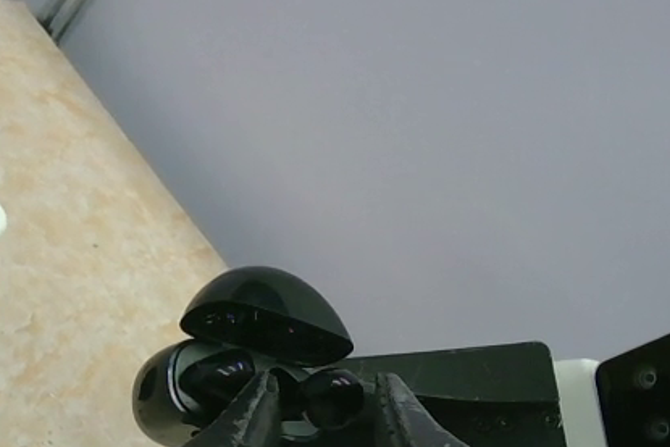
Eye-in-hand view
(1) Is my end effector aligned on the black earbud inside 0.8in? Yes or no?
Solution: Yes.
